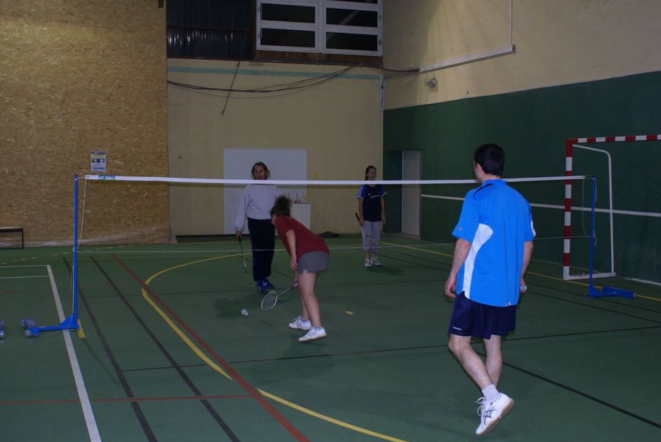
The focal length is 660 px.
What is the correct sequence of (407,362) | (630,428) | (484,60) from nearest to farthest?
(630,428) < (407,362) < (484,60)

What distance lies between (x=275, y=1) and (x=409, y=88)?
4.50 meters

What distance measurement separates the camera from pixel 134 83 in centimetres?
1647

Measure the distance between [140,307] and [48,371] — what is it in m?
2.85

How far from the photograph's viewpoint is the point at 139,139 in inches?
653

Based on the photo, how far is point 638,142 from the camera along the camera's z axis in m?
11.6

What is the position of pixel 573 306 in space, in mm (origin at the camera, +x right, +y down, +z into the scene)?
(3455, 1220, 9387)

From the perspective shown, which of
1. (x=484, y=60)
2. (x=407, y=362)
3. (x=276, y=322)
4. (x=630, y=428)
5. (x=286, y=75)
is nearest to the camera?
(x=630, y=428)

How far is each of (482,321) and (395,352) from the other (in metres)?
2.46

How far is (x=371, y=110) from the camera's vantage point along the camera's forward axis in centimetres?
1971

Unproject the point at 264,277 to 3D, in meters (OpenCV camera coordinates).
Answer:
(-1.03, 0.88, 10.30)

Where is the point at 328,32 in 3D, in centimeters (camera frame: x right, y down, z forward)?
(-6, -551, 1931)

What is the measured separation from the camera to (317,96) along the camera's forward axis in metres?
19.2

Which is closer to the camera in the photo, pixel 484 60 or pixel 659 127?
pixel 659 127

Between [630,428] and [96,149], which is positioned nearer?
[630,428]

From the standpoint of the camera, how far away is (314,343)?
734cm

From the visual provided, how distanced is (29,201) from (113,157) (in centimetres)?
223

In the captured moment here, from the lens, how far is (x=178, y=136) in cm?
1809

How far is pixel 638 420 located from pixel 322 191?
14406mm

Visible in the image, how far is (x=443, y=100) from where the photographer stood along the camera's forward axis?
55.4 feet

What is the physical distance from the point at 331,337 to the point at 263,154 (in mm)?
11822

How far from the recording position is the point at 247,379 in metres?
6.11
